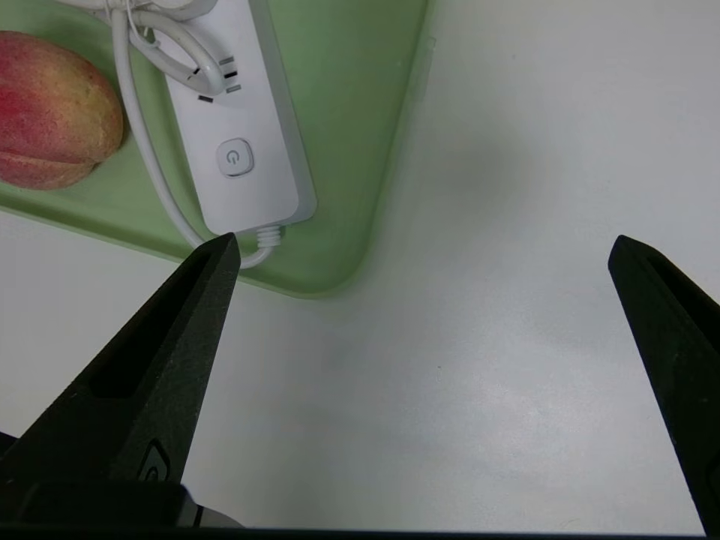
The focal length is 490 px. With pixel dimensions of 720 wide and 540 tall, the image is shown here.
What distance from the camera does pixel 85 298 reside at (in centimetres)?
29.0

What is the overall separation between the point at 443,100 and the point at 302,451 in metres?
0.20

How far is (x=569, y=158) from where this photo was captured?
228 mm

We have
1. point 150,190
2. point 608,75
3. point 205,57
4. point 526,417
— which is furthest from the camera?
point 150,190

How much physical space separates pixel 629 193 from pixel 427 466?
172 millimetres

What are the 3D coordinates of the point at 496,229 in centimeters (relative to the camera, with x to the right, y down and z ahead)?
(6.8, -2.0, 23.8)

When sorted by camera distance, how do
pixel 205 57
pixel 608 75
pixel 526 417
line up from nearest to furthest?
pixel 205 57, pixel 608 75, pixel 526 417

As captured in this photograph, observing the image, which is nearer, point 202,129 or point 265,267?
point 202,129

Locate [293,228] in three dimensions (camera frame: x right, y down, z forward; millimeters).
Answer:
(-34, -22, 258)

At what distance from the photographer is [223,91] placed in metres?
0.22

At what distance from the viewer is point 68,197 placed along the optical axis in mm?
282

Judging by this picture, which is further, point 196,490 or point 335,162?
point 196,490

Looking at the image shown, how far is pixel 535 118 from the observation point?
229 mm

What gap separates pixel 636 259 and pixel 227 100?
188 mm

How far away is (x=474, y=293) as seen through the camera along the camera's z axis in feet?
0.80

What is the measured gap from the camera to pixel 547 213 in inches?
9.15

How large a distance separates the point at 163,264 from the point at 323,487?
0.15 m

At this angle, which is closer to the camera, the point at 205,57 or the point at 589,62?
the point at 205,57

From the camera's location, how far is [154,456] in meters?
0.08

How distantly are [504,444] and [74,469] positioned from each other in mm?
225

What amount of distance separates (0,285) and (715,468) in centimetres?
35.6

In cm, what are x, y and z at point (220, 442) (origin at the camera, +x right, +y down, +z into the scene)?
(-8.0, 9.9, 28.2)

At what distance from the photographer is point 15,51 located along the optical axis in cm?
21.5
